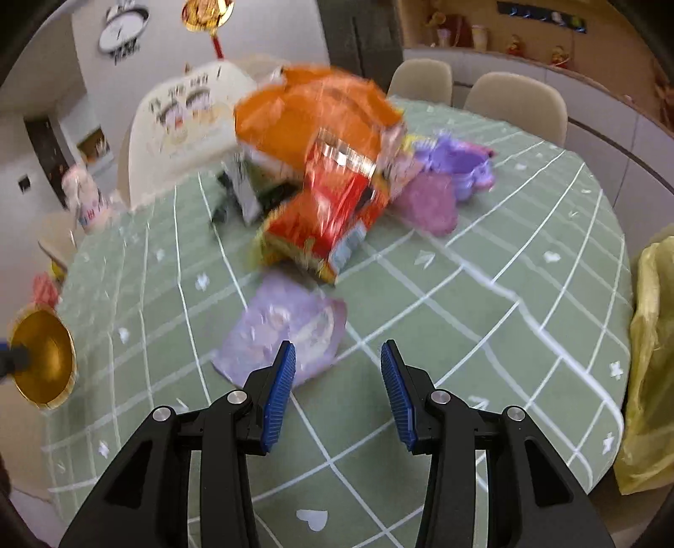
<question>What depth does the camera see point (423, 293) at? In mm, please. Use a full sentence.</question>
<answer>Point (423, 293) has a depth from the camera of 168mm.</answer>
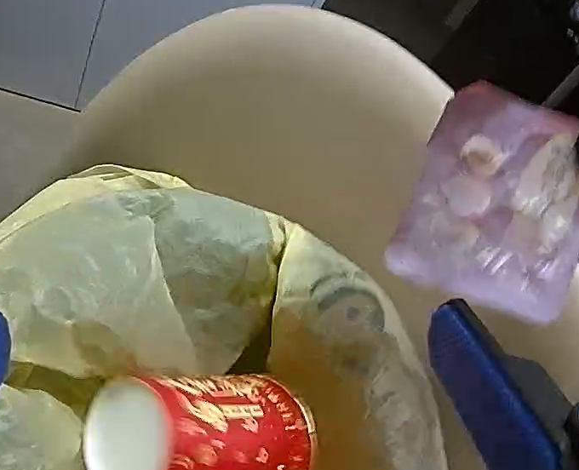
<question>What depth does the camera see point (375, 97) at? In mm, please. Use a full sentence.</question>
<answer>Point (375, 97) has a depth from the camera of 264mm.</answer>
